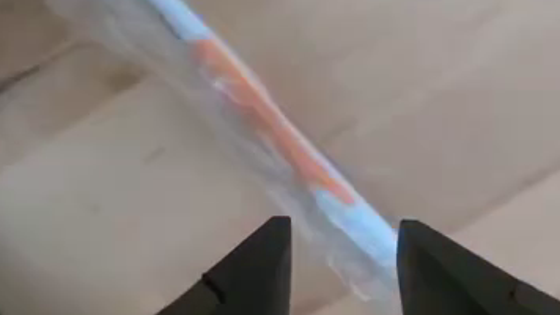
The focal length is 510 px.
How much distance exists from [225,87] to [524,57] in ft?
0.283

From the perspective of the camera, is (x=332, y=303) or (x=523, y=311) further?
(x=332, y=303)

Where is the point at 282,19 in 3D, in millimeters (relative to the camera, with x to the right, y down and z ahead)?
(1, -36, 133)

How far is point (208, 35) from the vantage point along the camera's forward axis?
133 mm

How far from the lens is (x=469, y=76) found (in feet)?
0.475

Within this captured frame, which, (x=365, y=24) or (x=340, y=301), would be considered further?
(x=340, y=301)

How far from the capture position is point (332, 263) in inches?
6.42

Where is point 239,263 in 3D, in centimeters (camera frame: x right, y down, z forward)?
(-0.6, 1.7, 8.2)

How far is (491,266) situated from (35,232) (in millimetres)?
124

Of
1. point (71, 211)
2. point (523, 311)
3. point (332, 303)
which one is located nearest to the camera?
point (523, 311)

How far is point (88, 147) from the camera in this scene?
14.0 centimetres

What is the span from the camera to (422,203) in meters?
0.159

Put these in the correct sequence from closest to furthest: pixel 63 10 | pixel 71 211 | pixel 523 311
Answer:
1. pixel 523 311
2. pixel 63 10
3. pixel 71 211

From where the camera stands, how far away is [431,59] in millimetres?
141

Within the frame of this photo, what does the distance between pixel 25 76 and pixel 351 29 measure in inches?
3.37

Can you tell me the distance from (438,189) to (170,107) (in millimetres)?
84

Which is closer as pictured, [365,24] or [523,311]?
[523,311]

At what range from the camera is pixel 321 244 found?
0.160 meters

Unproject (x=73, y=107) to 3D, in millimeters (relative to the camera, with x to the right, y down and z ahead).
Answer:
(-55, -13, 136)

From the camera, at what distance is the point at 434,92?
0.145 metres

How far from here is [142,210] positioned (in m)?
0.149

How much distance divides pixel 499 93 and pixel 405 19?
3.8 cm

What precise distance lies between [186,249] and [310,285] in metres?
0.042
